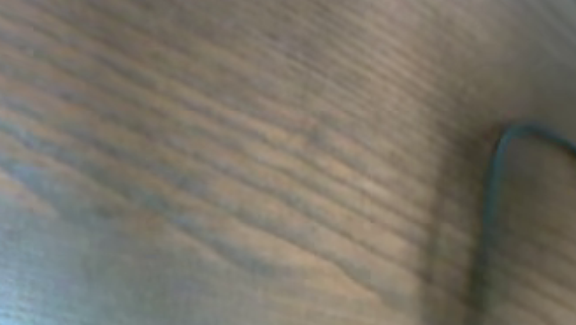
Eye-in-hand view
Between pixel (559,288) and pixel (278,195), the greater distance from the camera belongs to pixel (559,288).
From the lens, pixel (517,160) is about 33.5 centimetres away.
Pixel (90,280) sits 25.1 centimetres from the camera.
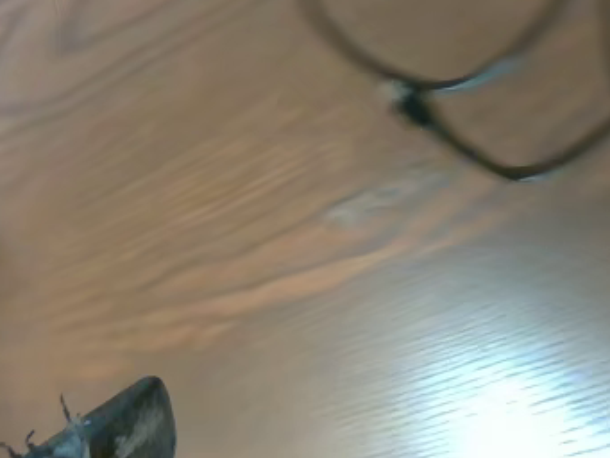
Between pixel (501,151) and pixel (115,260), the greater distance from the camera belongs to pixel (115,260).
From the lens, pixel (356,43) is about 35.9 centimetres away.
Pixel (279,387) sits 43.0 centimetres from the camera.
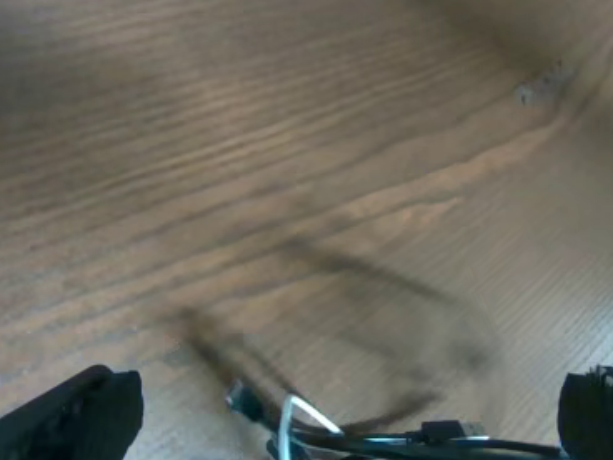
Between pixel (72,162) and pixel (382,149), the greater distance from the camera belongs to pixel (382,149).
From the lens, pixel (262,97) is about 29.5 centimetres away.
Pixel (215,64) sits 28.6 centimetres from the camera.
